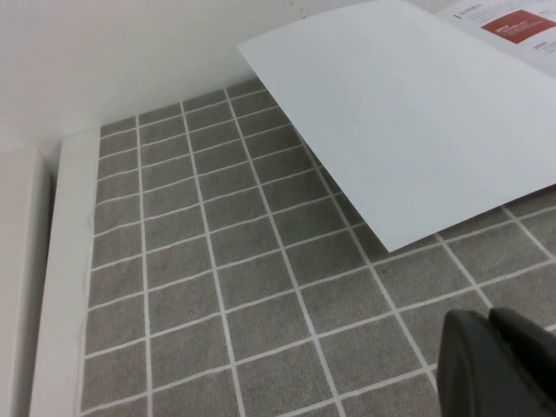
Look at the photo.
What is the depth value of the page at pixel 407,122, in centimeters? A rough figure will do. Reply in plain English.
The depth of the page at pixel 407,122 is 37cm.
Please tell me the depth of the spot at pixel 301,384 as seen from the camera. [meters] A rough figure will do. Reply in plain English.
The spot at pixel 301,384 is at a depth of 0.28m.
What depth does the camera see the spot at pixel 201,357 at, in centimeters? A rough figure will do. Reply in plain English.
The spot at pixel 201,357 has a depth from the camera of 31cm.
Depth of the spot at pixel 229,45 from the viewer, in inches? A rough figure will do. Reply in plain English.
The camera sees the spot at pixel 229,45 at a depth of 21in.
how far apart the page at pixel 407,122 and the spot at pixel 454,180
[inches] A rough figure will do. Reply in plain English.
The page at pixel 407,122 and the spot at pixel 454,180 are 3in apart.
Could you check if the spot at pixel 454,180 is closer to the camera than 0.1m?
no
